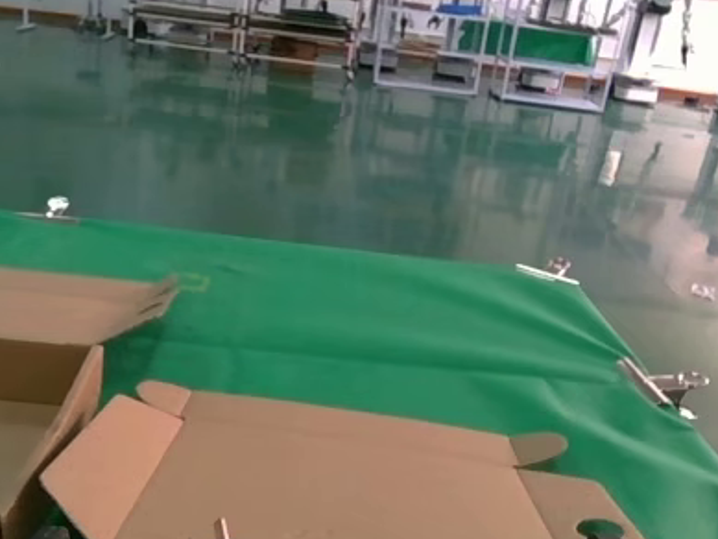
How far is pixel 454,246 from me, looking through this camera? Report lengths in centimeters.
I'd say 336.0 cm.
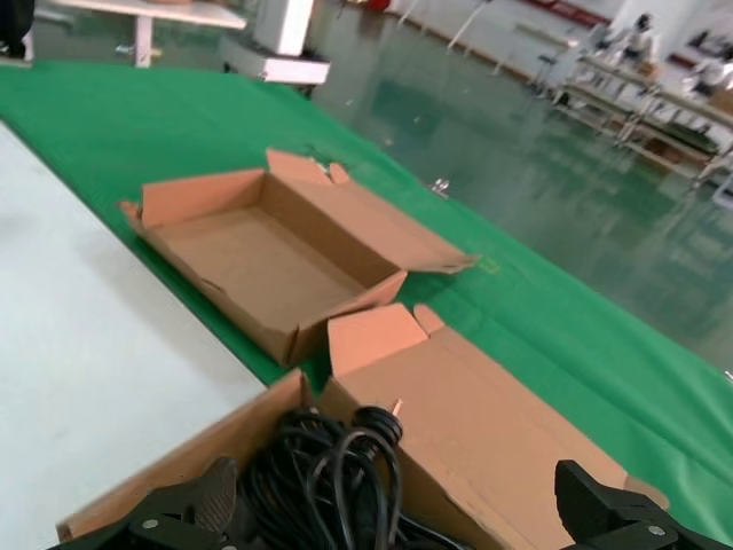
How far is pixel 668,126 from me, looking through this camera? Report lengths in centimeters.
I'd say 531.7 cm.
